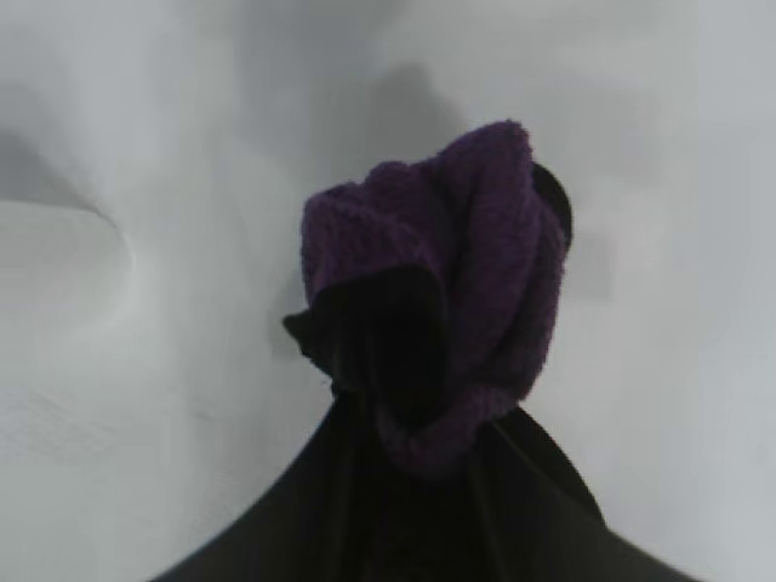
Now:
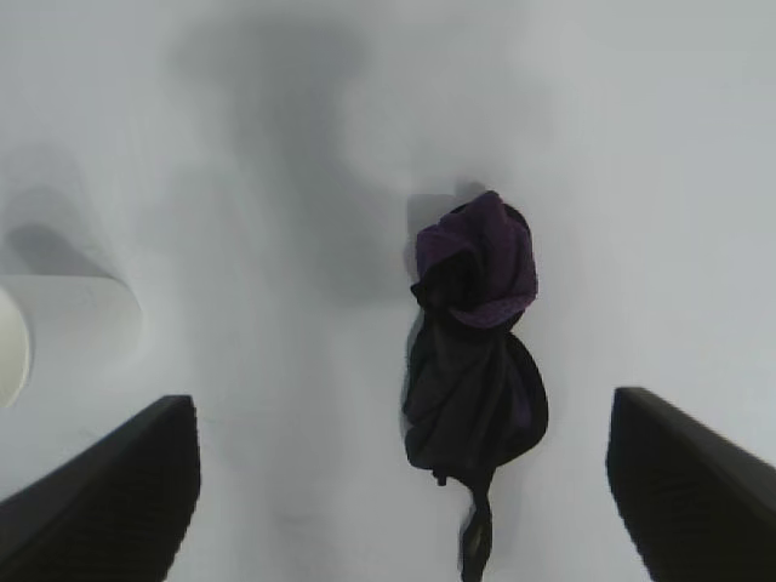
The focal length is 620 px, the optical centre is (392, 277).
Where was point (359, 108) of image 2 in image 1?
[480, 26]
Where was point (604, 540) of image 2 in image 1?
out of view
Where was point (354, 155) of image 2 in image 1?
[461, 94]
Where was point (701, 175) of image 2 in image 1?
out of view
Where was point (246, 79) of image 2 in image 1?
out of view
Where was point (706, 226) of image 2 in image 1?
out of view
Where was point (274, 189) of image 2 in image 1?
[338, 124]
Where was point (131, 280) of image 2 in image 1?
[124, 215]
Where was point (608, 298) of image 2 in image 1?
out of view
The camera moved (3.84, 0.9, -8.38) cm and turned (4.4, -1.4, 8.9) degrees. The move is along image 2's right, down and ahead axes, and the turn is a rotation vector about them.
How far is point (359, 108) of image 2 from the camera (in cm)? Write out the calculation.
Match in image 1: (480, 26)
Lens distortion: small
Without the rotation = (480, 26) rotated by (-4.4, 1.4, -8.9) degrees = (457, 68)
Parallax in x = 457 − 359 = 98 px
Pixels from centre = 457 − 392 = 65 px
Depth = (focal length × move right − pixels from centre × move ahead) ÷ parallax = (620 × 3.84 − 65 × (-8.38)) ÷ 98 = (2380.8 − (-544.7)) ÷ 98 = 2925.5 ÷ 98 = 29.9 cm
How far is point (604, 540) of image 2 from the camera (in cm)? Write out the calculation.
Match in image 1: out of view, so can't triangulate
Estimated depth ≈ 26.7 cm
